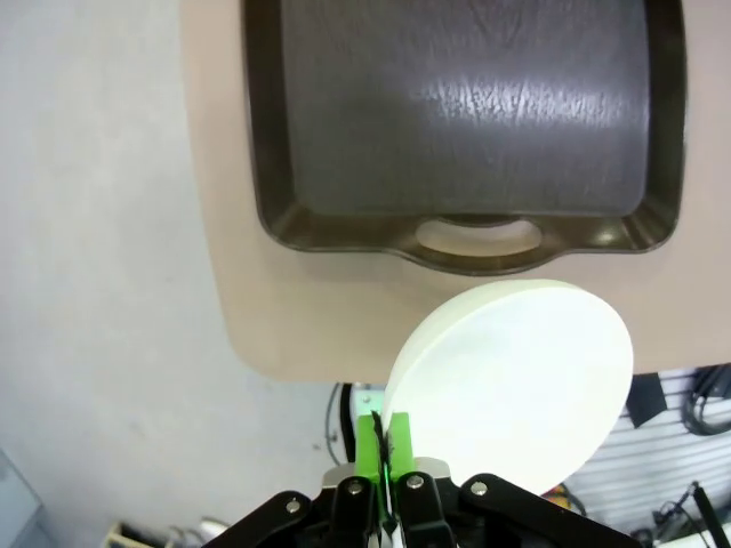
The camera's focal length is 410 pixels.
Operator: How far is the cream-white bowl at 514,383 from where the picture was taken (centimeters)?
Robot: around 15.1 centimeters
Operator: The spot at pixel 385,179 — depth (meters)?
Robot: around 0.272 meters
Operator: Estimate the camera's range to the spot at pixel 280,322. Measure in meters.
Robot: around 0.331 meters
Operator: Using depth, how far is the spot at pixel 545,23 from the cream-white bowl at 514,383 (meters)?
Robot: around 0.223 meters
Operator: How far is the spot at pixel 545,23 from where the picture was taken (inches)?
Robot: around 8.4 inches
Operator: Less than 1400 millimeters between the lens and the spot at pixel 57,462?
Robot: no
